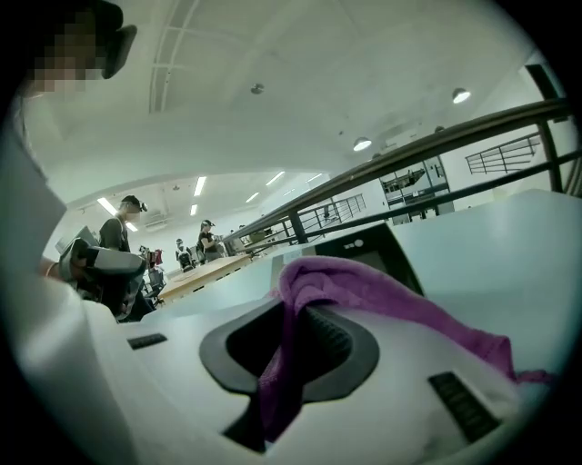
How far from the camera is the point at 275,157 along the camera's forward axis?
9.777 ft

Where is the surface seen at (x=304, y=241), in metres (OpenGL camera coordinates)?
(0.080, -0.072, -0.899)

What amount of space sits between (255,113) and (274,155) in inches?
40.47

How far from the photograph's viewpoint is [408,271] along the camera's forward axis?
10.6cm

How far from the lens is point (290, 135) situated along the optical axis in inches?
119.55

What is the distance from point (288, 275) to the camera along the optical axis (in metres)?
0.105

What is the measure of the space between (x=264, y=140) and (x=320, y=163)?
6.905 ft

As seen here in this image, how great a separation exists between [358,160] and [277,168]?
13.199 ft

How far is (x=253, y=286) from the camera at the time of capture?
16.47 inches

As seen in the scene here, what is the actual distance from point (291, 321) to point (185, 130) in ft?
9.617

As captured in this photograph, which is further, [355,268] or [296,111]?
[296,111]

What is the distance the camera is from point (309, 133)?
3.234 metres

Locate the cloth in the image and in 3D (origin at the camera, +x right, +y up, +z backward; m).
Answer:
[364, 291], at (0.060, -0.051, -0.101)

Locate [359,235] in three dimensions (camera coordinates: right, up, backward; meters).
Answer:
(0.080, -0.006, -0.152)

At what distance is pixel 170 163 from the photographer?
1.603m

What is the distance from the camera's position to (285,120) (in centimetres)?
267.2

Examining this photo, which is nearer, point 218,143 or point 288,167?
point 218,143

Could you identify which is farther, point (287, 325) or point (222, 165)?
point (222, 165)
